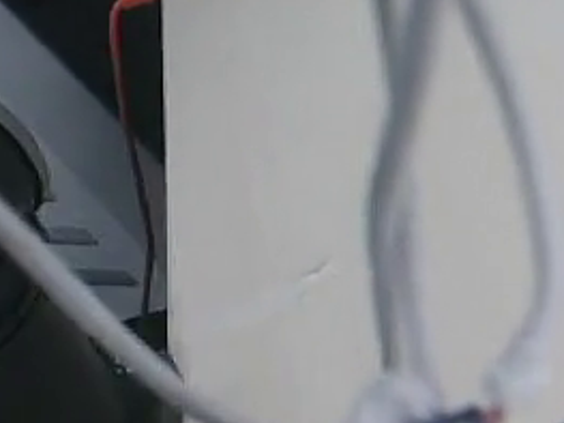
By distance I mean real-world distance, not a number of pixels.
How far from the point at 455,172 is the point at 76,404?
0.233 m

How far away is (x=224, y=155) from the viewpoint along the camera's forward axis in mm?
607

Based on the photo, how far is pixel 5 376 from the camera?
0.375 m

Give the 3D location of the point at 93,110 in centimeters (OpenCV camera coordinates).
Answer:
(-22.8, -12.4, 133.8)

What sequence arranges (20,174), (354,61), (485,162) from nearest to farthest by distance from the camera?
(20,174) < (485,162) < (354,61)

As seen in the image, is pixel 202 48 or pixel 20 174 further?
pixel 202 48

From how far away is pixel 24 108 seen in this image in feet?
4.282

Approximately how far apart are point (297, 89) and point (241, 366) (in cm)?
21.4

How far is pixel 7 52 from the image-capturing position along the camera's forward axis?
126.9 cm

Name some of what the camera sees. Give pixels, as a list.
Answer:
- cable (393, 155)

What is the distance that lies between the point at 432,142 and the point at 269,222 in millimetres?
98

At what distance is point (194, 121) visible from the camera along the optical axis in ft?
2.105

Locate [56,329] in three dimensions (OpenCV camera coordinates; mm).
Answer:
(-80, 42, 393)

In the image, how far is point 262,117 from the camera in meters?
0.626

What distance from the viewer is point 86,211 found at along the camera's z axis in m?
1.386

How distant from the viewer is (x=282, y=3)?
72.0 centimetres

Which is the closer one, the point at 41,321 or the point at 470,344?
the point at 41,321
